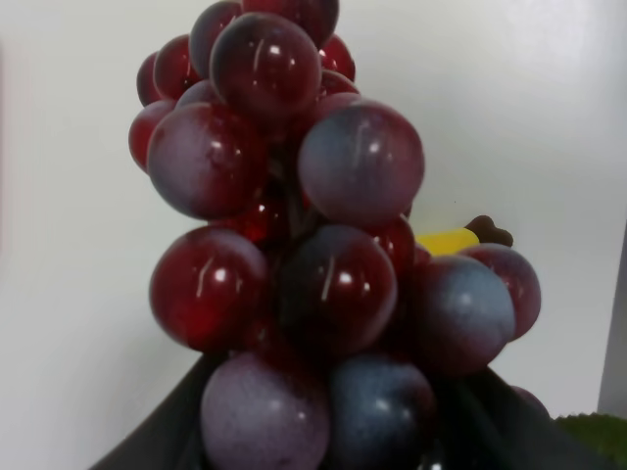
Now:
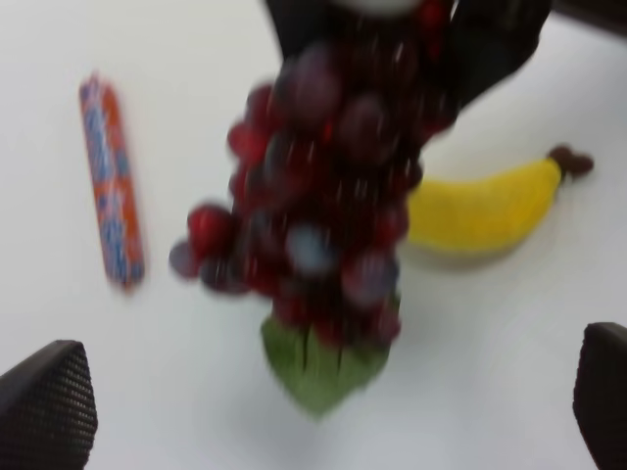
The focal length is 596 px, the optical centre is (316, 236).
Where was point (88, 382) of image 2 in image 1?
on the gripper
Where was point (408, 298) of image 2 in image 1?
hidden
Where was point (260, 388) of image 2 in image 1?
[110, 431]
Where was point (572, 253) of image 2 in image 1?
hidden
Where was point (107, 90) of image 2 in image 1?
out of view
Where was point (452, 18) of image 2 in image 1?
moved
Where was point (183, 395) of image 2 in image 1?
[14, 427]
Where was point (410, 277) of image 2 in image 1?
hidden
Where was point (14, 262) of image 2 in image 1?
out of view
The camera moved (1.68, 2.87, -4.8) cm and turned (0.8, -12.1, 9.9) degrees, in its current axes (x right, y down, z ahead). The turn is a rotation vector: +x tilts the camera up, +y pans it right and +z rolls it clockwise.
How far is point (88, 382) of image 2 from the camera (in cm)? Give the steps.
Match in image 1: it moves with the camera, so can't triangulate
Estimated depth ≈ 12.0 cm
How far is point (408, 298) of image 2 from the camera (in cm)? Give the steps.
Match in image 1: hidden, so can't triangulate
Estimated depth ≈ 41.4 cm
